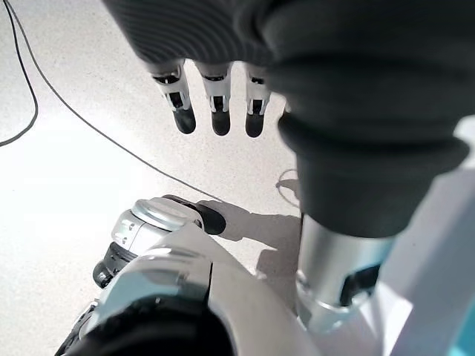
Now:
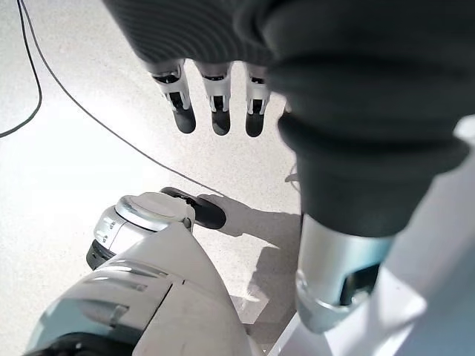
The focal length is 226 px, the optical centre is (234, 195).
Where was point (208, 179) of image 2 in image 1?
[207, 186]
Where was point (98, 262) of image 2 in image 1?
[118, 264]
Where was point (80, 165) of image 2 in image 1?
[78, 177]
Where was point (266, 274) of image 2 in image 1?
[268, 275]
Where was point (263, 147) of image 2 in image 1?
[258, 152]
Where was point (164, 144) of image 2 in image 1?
[162, 154]
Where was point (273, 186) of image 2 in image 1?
[269, 189]
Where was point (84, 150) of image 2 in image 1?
[82, 162]
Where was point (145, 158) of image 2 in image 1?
[144, 167]
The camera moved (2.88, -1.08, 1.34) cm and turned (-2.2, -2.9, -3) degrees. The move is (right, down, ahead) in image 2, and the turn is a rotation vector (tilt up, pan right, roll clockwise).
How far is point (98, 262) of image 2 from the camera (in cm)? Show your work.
In image 1: (118, 264)
Lens distortion: small
With the camera's turn undone = (118, 264) rotated by (2.2, 2.9, 3) degrees = (130, 247)
Shift in x = 130 − 98 = 32 px
Pixels from centre = 130 − 234 = -104 px
Depth = (focal length × move right − pixels from centre × move ahead) / shift = (226 × 2.88 − (-104) × 1.34) / 32 = (650.88 − (-139.36)) / 32 = 790.24 / 32 = 24.7 cm
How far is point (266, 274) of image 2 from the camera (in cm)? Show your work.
In image 1: (268, 275)
Lens distortion: small
With the camera's turn undone = (268, 275) rotated by (2.2, 2.9, 3) degrees = (275, 268)
Shift in x = 275 − 266 = 9 px, too small to triangulate
Depth ≈ 68.0 cm
